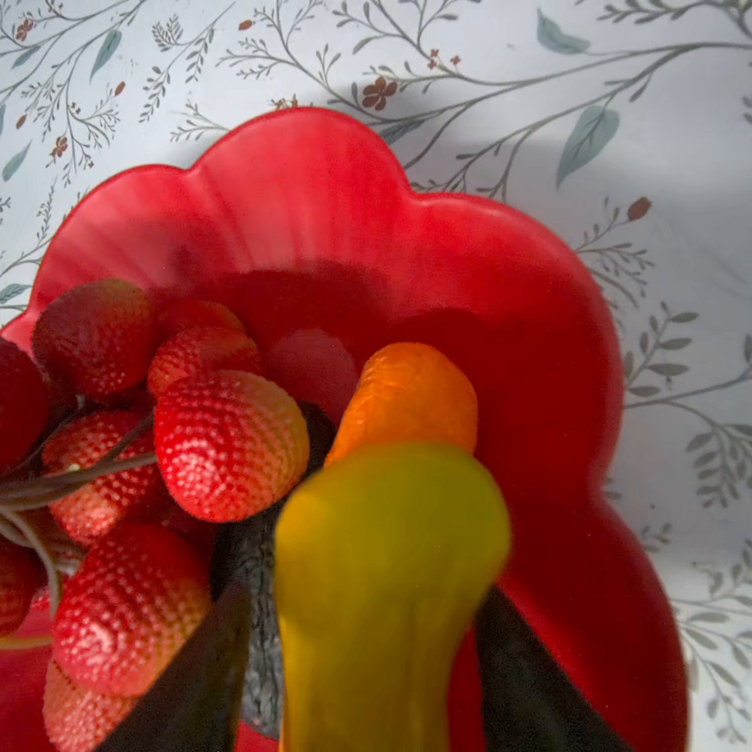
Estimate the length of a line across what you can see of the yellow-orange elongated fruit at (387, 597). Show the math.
Actual span ≈ 4.1 cm
Opposite edges: (276, 597), (484, 597)
Apparent span = 484 − 276 = 208 px
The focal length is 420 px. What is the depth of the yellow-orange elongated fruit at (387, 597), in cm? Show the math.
Distance from the camera = focal length × actual span / apparent span = 420 × 4.1 / 208 = 8.3 cm
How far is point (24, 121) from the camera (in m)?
0.278
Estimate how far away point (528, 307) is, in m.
0.115
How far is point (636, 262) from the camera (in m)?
0.145
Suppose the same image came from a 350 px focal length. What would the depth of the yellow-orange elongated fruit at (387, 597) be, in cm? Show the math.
Distance from the camera = focal length × actual span / apparent span = 350 × 4.1 / 208 = 6.9 cm
